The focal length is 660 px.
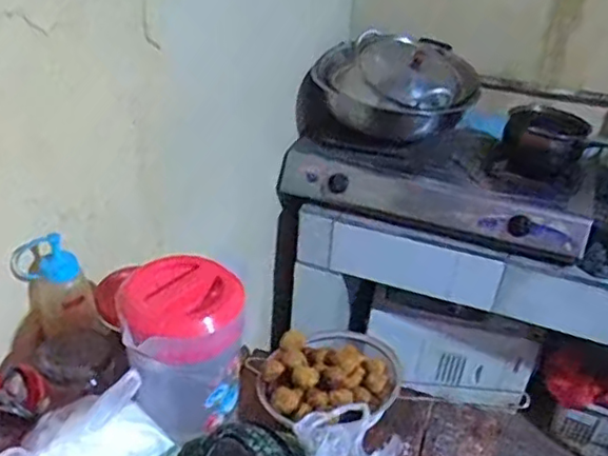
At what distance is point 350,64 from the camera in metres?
1.72

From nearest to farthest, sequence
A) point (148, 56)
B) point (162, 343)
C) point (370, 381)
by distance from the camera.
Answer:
point (162, 343) < point (370, 381) < point (148, 56)

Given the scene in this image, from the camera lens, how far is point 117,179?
96.2cm

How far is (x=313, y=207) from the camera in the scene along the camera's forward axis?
1.64 meters

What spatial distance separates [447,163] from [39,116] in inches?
41.46

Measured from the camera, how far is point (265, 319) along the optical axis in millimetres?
1754

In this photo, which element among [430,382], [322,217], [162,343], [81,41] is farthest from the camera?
[430,382]

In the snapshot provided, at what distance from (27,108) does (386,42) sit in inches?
45.89

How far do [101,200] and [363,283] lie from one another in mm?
894

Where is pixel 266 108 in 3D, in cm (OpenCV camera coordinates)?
(-10.0, -31.0, 175.4)

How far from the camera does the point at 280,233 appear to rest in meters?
1.69

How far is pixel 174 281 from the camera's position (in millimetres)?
680

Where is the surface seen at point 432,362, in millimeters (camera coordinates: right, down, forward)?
(367, 387, 1867)

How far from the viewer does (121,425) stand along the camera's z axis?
658 mm

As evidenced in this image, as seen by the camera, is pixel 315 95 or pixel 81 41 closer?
pixel 81 41

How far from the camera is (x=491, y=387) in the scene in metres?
1.87

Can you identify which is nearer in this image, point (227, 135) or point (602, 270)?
point (602, 270)

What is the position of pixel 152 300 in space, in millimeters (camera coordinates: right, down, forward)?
(-153, 74, 660)

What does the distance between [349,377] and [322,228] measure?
87.3 centimetres

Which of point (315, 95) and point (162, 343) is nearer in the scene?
point (162, 343)

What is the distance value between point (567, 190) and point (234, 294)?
1.14 metres

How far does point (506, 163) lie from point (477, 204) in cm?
13.6

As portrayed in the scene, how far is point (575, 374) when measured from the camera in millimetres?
1778
